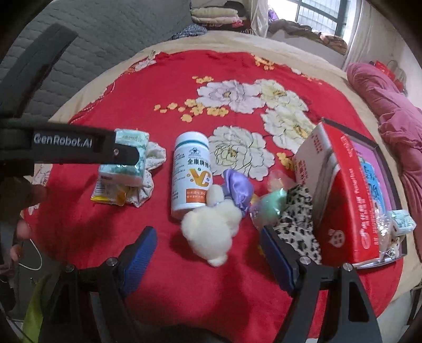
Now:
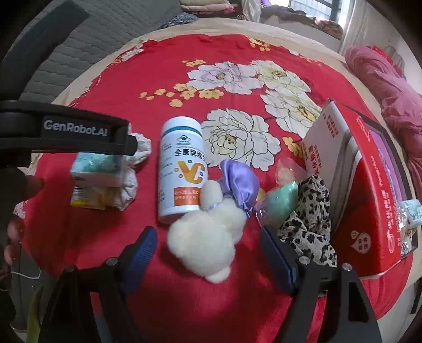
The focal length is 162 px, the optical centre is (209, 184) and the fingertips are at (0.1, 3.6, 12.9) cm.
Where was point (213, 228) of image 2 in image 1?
[215, 221]
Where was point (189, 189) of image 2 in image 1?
[198, 190]
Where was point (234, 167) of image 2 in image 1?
[234, 175]
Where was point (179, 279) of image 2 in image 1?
[184, 263]
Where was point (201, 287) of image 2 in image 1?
[203, 270]
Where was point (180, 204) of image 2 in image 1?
[190, 201]
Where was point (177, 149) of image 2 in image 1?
[189, 159]
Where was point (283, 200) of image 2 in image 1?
[273, 203]
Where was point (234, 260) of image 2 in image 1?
[231, 248]
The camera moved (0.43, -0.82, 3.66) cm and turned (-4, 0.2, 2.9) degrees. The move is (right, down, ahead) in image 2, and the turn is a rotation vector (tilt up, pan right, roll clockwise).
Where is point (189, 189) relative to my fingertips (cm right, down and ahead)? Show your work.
Same point in image 1: (198, 190)
Lens distortion: too large to triangulate
Depth ≈ 12.8 cm
Right of the camera = (x − centre x) × depth ÷ focal length = (189 − 209) × 12.8 ÷ 162 = -1.6 cm
Down from the camera = (y − centre y) × depth ÷ focal length = (189 − 184) × 12.8 ÷ 162 = 0.4 cm
From the fingertips = (right, down, depth) − fingertips = (-1.6, 0.4, 12.8) − (0.1, 3.6, 12.9) = (-1.7, -3.2, -0.1) cm
Between the fingers? no
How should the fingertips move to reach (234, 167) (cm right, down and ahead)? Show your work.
Same point in image 1: (234, 175)
Lens distortion: small
With the camera's turn undone = (234, 175) rotated by (4, -0.2, -2.9) degrees = (233, 162)
Disparity in y = 162 − 167 = -5 px, too small to triangulate
Depth ≈ 12.9 cm
Right of the camera = (x − centre x) × depth ÷ focal length = (234 − 209) × 12.9 ÷ 162 = 2.0 cm
Down from the camera = (y − centre y) × depth ÷ focal length = (167 − 184) × 12.9 ÷ 162 = -1.4 cm
From the fingertips = (right, down, depth) − fingertips = (2.0, -1.4, 12.9) − (0.1, 3.6, 12.9) = (1.9, -5.0, 0.0) cm
Between the fingers? no
